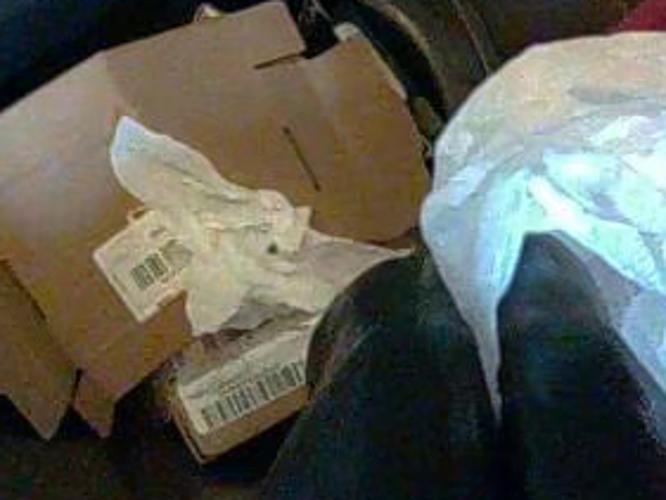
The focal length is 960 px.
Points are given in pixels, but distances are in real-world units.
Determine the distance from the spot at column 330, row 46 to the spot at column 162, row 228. 0.126 m
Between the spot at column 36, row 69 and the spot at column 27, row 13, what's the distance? 0.032 m
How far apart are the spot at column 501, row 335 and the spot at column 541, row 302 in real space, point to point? 0.004 m
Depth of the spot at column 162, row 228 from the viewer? 0.502 m
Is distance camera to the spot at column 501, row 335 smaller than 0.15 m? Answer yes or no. yes
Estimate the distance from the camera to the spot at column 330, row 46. 0.478 m
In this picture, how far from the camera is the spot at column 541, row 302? 0.073 m
